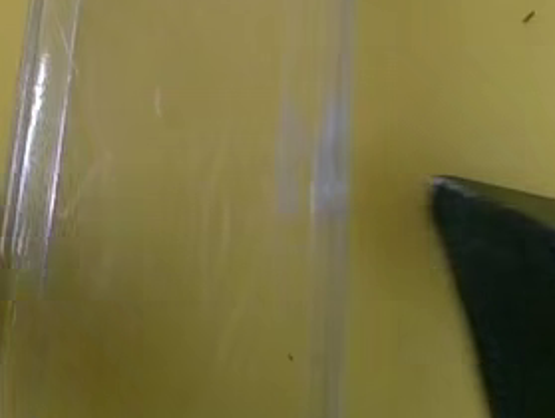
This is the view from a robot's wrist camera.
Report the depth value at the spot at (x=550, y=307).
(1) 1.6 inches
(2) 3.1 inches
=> 2
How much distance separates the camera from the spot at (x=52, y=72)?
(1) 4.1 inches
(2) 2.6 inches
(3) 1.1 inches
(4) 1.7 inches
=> 1
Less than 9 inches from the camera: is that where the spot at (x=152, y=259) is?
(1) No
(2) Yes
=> 2
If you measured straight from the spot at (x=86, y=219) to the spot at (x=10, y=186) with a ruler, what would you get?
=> 0.5 inches
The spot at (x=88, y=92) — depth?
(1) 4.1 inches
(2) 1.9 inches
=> 1
